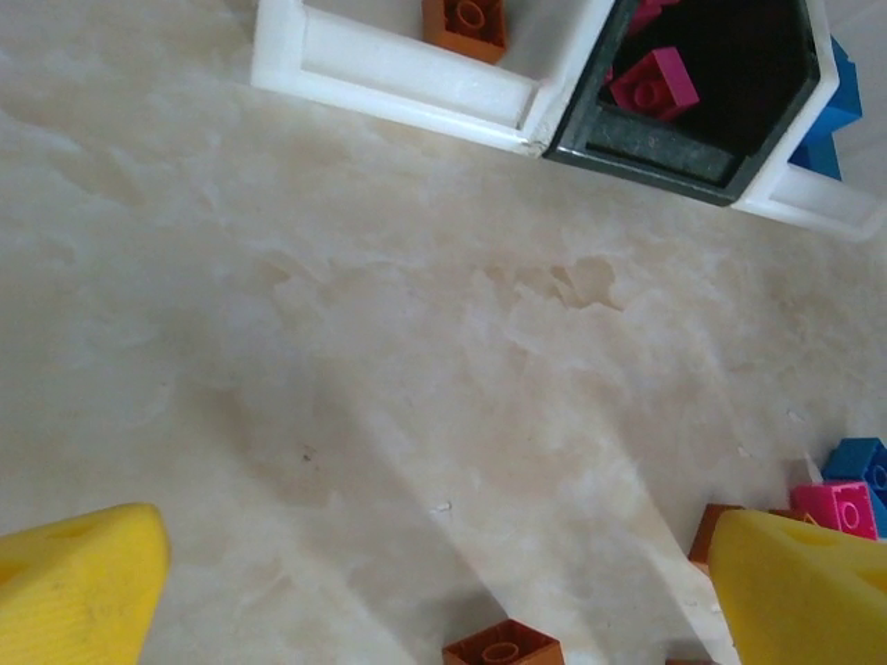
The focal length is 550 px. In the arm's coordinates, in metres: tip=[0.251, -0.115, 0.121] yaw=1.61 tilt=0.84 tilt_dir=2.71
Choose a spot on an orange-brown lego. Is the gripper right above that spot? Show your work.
Orange-brown lego: pixel (463, 27)
Spot straight below the gripper: (295, 509)
Gap right in the picture: about 0.050 m
Gap up in the picture: about 0.200 m
Picture right, in the arm's axes = (cos(yaw), sin(yaw)) = (cos(1.61), sin(1.61)) = (-0.039, 0.999)
Picture up, in the arm's axes = (-sin(yaw), cos(yaw)) = (-0.999, -0.039)
Move = gap right * picture right + gap up * picture up = 0.050 * (-0.039, 0.999) + 0.200 * (-0.999, -0.039) = (-0.202, 0.042) m
Target = tip + move = (0.251, -0.115) + (-0.202, 0.042) = (0.049, -0.073) m
Length of the move = sqrt((-0.202)^2 + 0.042^2) = 0.206 m
Lined up (within 0.02 m)? 0.206 >= 0.02, so no
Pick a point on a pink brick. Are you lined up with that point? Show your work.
Pink brick: pixel (839, 506)
Spot straight below the gripper: (295, 509)
Gap right in the picture: about 0.277 m
Gap up in the picture: about 0.000 m
Picture right, in the arm's axes = (cos(yaw), sin(yaw)) = (cos(1.61), sin(1.61)) = (-0.039, 0.999)
Picture up, in the arm's axes = (-sin(yaw), cos(yaw)) = (-0.999, -0.039)
Move = gap right * picture right + gap up * picture up = 0.277 * (-0.039, 0.999) + 0.000 * (-0.999, -0.039) = (-0.011, 0.277) m
Target = tip + move = (0.251, -0.115) + (-0.011, 0.277) = (0.240, 0.162) m
Length of the move = sqrt((-0.011)^2 + 0.277^2) = 0.277 m
Lined up (within 0.02 m)? 0.277 >= 0.02, so no
